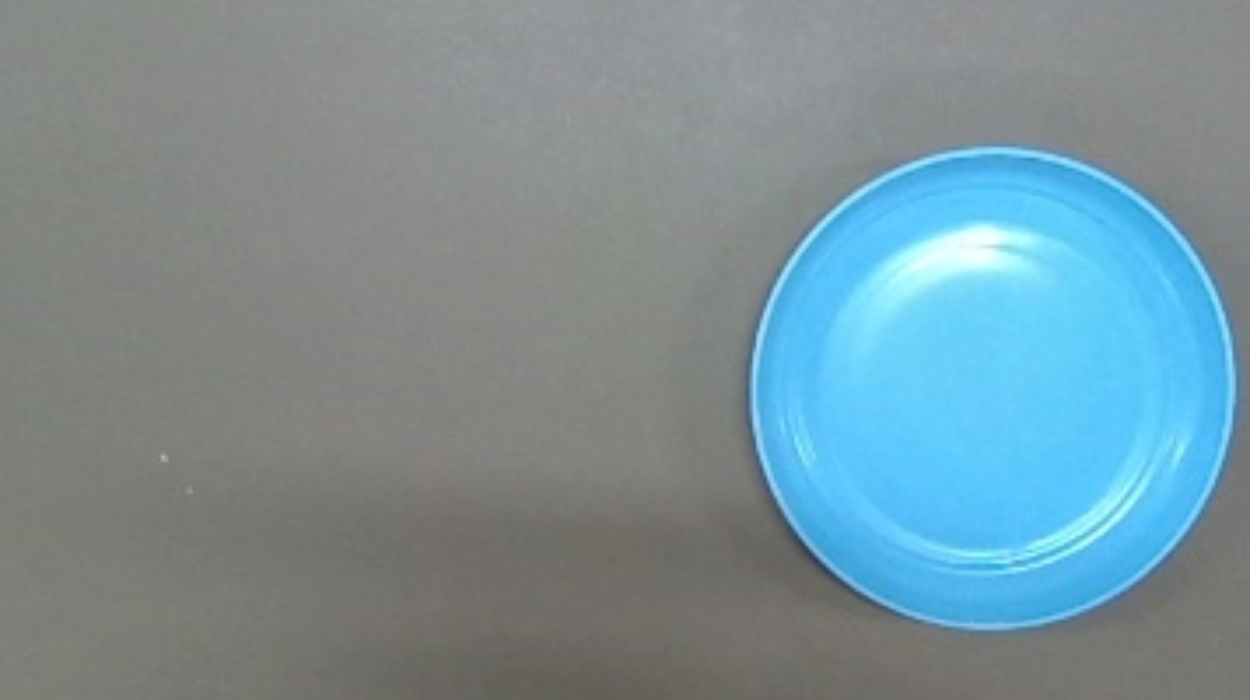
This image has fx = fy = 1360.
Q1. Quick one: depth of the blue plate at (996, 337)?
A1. 56.3 cm

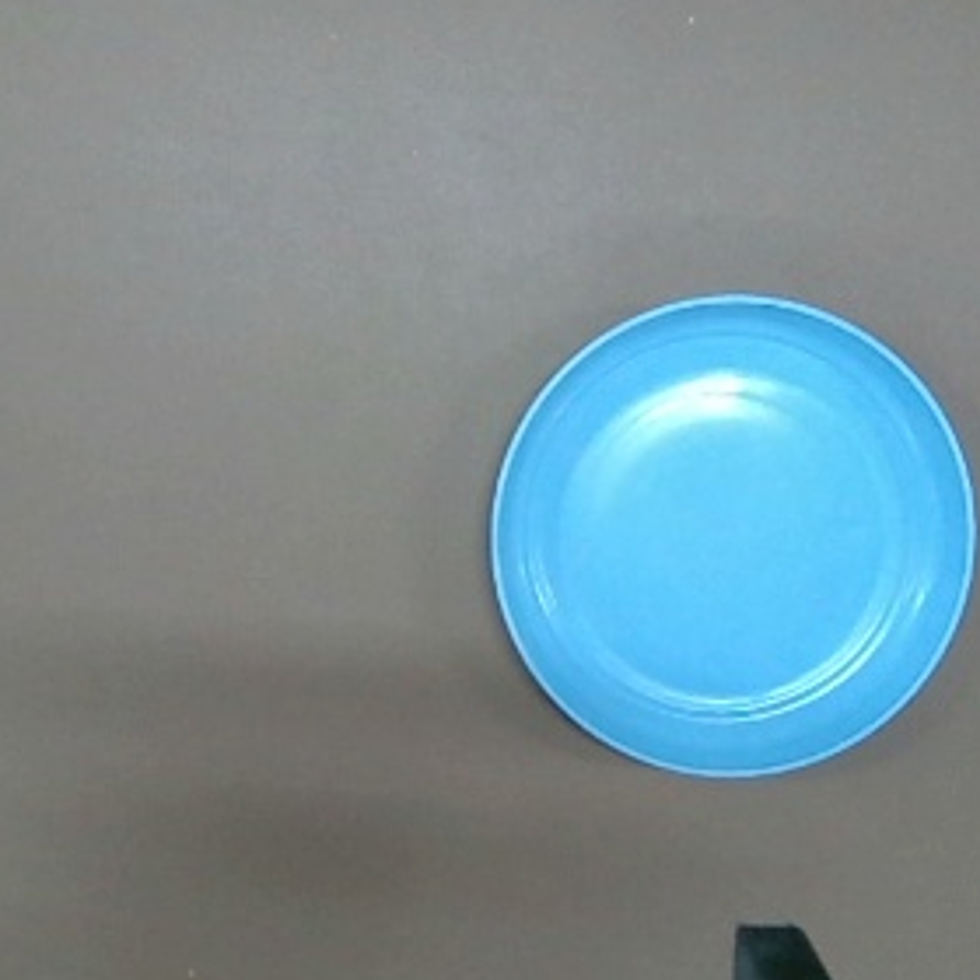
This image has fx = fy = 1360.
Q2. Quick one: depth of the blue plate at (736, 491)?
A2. 56.4 cm

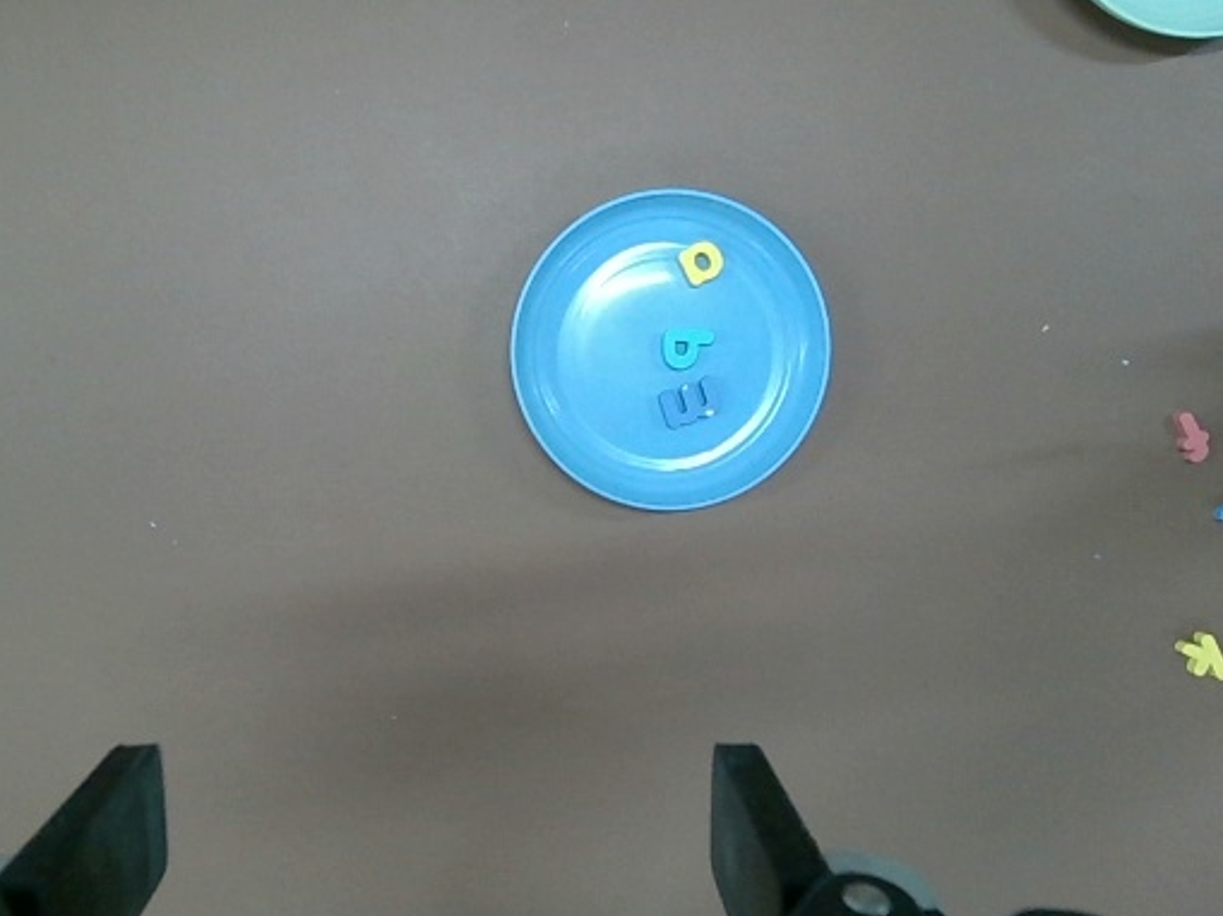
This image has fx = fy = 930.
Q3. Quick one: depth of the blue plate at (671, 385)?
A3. 58.7 cm

